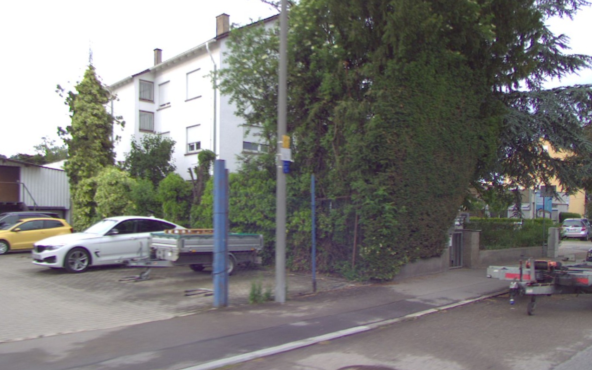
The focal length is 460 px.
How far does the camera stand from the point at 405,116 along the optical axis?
10.0 m

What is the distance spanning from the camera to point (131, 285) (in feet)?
31.4

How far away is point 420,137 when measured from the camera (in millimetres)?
10452

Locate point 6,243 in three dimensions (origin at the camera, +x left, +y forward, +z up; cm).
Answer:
(1159, 1743, -222)

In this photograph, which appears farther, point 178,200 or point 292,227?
point 178,200

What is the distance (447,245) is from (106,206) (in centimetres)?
1394

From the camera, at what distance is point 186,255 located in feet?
36.3

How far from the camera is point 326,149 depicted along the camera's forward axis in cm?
1226

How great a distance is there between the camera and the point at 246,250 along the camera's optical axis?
12.3m

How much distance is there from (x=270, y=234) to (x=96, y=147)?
43.9ft

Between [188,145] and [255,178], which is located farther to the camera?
[188,145]

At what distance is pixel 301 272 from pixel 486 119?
20.5ft

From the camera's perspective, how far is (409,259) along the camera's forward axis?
10.9 m

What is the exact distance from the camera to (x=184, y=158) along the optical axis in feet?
79.9

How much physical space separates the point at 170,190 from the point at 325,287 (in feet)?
29.4

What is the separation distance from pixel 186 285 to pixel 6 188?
18402 millimetres

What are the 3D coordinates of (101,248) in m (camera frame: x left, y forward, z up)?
(5.34, 12.20, -1.67)

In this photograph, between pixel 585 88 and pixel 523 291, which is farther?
pixel 585 88

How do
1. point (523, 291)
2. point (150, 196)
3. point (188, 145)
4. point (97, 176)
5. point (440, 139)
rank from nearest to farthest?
point (523, 291) < point (440, 139) < point (150, 196) < point (97, 176) < point (188, 145)

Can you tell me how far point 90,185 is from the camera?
2139 centimetres

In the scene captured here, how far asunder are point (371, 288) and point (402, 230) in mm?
1689

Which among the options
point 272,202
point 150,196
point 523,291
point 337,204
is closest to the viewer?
point 523,291

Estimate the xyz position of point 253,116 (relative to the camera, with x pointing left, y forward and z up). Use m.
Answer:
(1.22, 13.25, 1.87)
